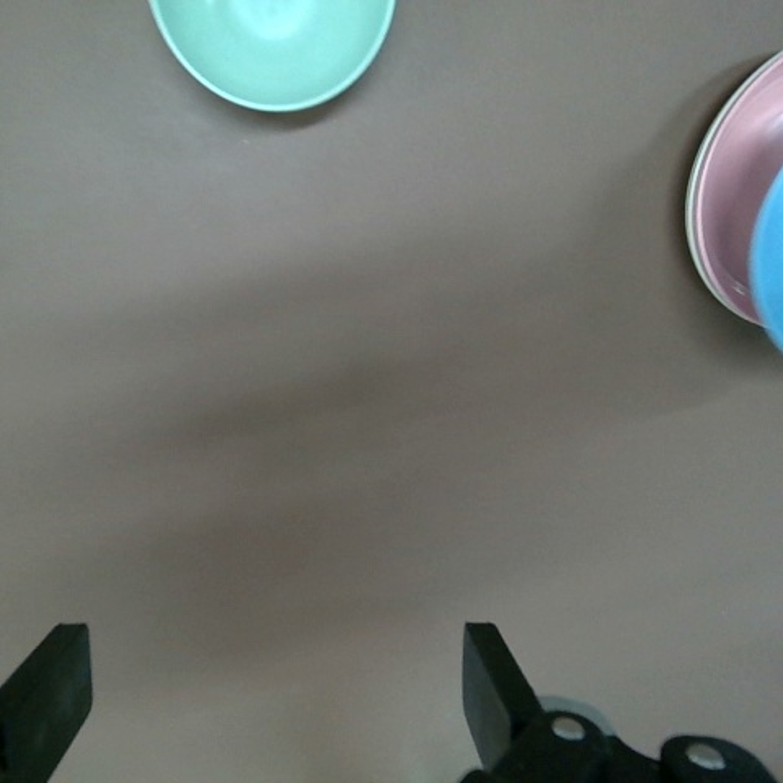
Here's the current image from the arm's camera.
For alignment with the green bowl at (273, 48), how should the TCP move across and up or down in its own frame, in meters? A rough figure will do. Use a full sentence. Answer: The sideways and vertical offset from the gripper's axis to the green bowl at (273, 48) is 0.02 meters to the left and 0.26 meters up.
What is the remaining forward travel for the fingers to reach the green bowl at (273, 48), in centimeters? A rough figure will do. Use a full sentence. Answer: The fingertips would draw level with the green bowl at (273, 48) after a forward move of 24 centimeters.
